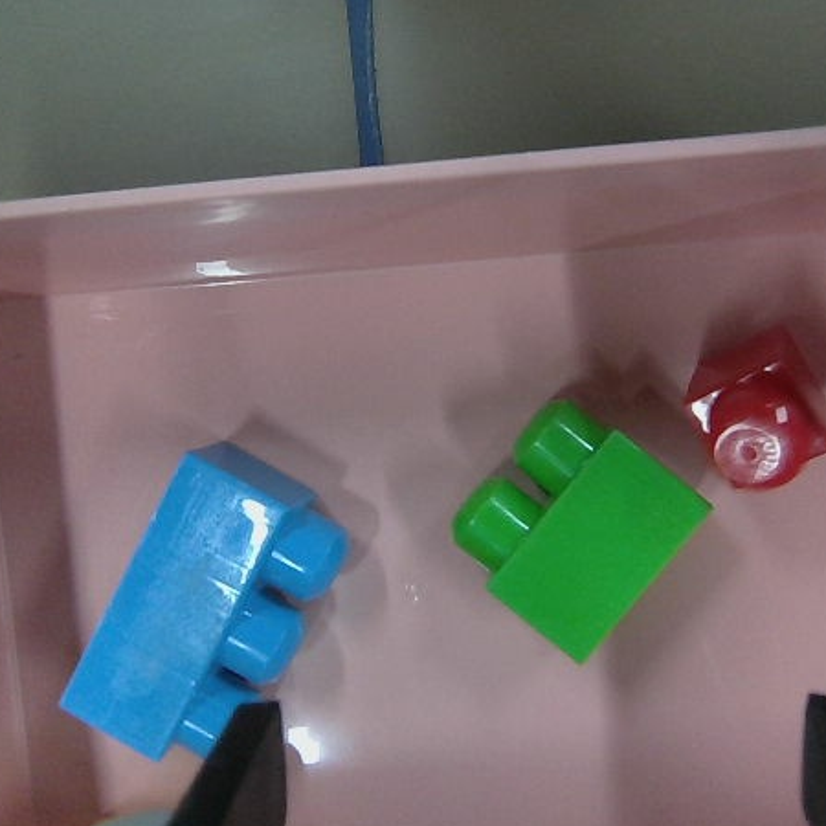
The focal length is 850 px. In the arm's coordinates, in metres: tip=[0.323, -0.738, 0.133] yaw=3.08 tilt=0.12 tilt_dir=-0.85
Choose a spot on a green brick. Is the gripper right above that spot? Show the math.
Green brick: pixel (575, 560)
Where the gripper would land: (544, 599)
Offset right in the image ≈ 0.009 m
Offset up in the image ≈ 0.012 m
Image right, in the arm's axes = (cos(yaw), sin(yaw)) = (cos(3.08), sin(3.08)) = (-0.998, 0.062)
Image up, in the arm's axes = (-sin(yaw), cos(yaw)) = (-0.062, -0.998)
Move = offset right × image right + offset up × image up = 0.009 × (-0.998, 0.062) + 0.012 × (-0.062, -0.998) = (-0.010, -0.011) m
Goal = tip + move = (0.323, -0.738) + (-0.010, -0.011) = (0.313, -0.749) m
Distance to move = √((-0.010)² + (-0.011)²) = 0.015 m
Lined up (within 0.02 m)? 0.015 < 0.02, so yes
